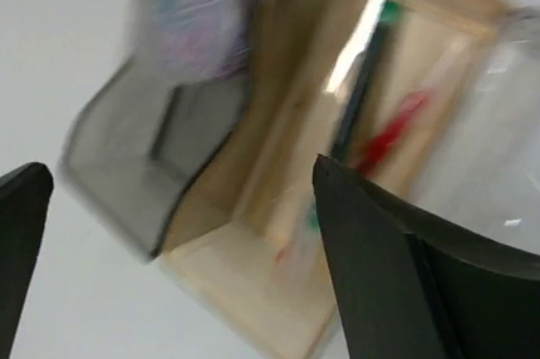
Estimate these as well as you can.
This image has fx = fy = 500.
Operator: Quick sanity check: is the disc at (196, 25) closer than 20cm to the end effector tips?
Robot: yes
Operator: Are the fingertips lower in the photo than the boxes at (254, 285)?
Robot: No.
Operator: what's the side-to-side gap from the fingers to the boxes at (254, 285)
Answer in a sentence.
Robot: The left/right displacement of the boxes at (254, 285) relative to the tool tip is 3.3cm right.
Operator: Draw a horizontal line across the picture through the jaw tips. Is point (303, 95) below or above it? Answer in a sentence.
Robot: In the picture, point (303, 95) is above the jaw tips.
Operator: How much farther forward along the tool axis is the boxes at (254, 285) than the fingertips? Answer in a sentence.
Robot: Projected onto the approach axis, the distance from the fingertips to the boxes at (254, 285) comes to 0.7cm.
